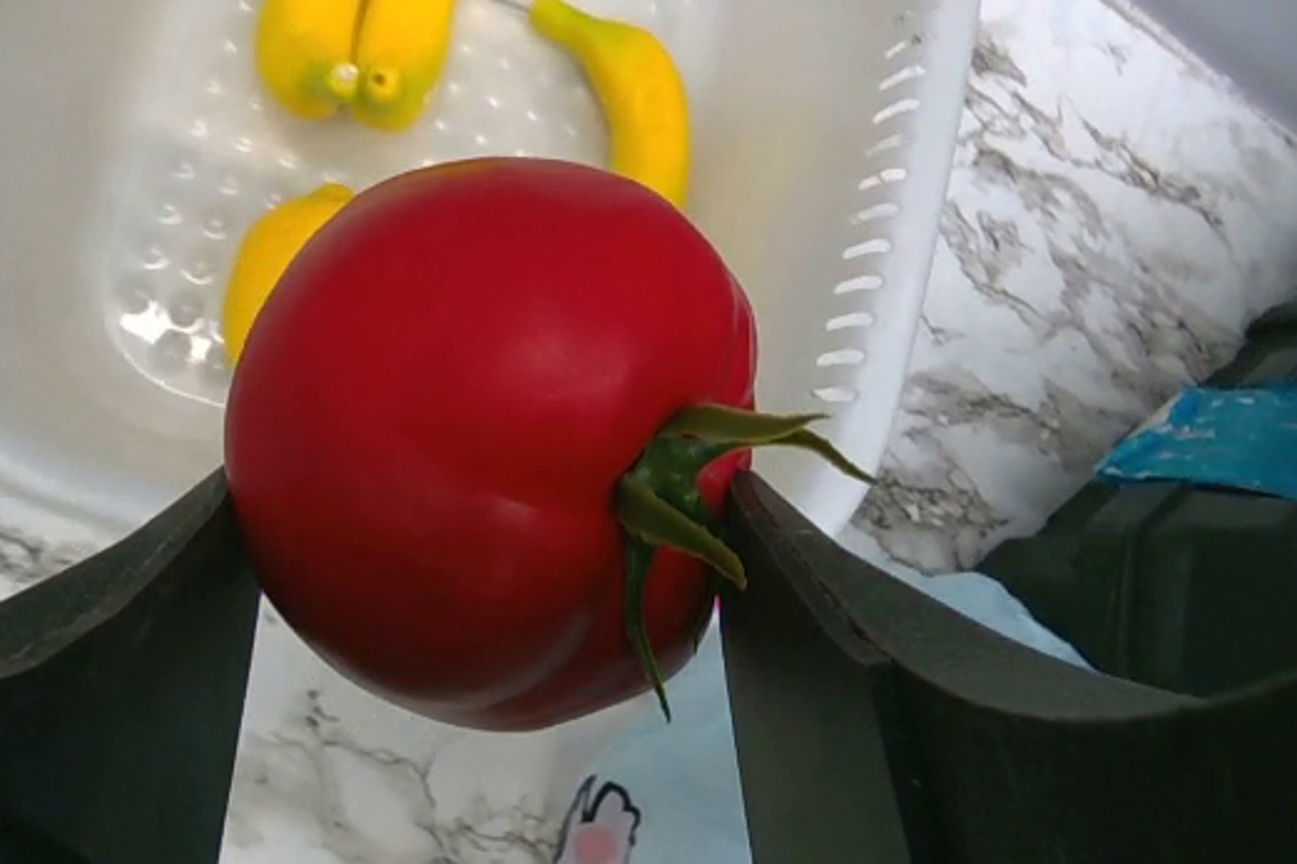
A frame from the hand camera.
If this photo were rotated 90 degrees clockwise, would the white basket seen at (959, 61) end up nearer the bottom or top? bottom
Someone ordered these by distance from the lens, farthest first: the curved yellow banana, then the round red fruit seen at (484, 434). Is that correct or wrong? correct
